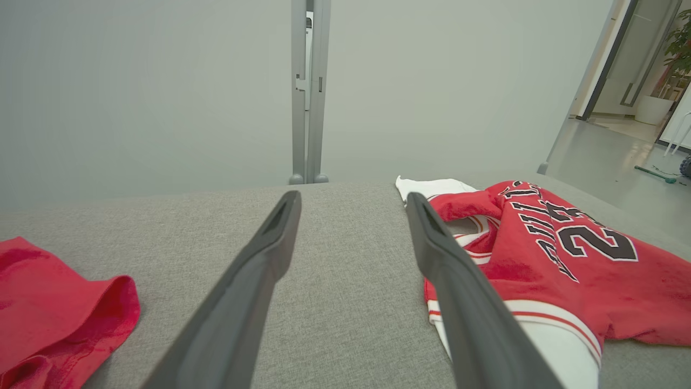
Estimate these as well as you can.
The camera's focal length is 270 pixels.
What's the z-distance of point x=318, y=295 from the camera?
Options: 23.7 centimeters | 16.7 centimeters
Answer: 23.7 centimeters
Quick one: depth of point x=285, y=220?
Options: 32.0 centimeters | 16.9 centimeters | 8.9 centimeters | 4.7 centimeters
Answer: 8.9 centimeters
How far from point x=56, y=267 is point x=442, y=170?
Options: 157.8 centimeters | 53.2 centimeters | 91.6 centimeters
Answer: 91.6 centimeters
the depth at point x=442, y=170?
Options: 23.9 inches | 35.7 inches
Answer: 35.7 inches
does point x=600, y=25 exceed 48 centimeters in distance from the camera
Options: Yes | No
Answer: Yes
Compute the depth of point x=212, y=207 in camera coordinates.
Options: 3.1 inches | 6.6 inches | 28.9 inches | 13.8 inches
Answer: 13.8 inches
